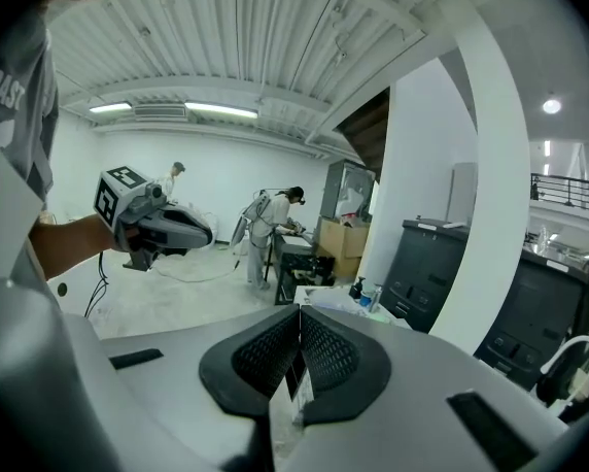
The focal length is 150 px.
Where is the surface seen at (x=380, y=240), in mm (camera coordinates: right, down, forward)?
(742, 45, 1237)

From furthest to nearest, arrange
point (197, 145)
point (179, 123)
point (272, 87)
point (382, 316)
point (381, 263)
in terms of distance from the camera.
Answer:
point (197, 145), point (179, 123), point (272, 87), point (381, 263), point (382, 316)

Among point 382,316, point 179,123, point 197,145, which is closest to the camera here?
point 382,316

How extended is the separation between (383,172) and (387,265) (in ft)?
2.80

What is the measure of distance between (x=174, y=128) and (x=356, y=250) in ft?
12.81

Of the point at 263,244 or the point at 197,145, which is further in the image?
the point at 197,145

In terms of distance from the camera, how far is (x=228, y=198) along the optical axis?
328.2 centimetres

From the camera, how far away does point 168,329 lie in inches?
43.33

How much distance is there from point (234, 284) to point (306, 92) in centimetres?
296.7

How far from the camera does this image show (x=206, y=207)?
320.5 centimetres

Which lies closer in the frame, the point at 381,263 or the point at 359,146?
the point at 381,263

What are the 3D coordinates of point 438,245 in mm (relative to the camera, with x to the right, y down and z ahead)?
(893, 72, 757)

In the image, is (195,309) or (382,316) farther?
(195,309)

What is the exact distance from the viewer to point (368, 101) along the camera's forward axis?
142.6 cm

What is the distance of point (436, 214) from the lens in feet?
4.52

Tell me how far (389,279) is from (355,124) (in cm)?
227.5

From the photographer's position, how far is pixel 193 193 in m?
3.06

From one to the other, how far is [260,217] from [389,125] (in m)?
1.71

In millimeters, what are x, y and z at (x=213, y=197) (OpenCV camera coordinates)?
(-1807, -846, 3196)

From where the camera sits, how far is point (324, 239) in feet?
5.45

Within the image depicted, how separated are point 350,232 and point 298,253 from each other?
0.49 metres

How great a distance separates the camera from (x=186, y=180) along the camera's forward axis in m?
2.96

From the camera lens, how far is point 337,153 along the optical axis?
312.4cm
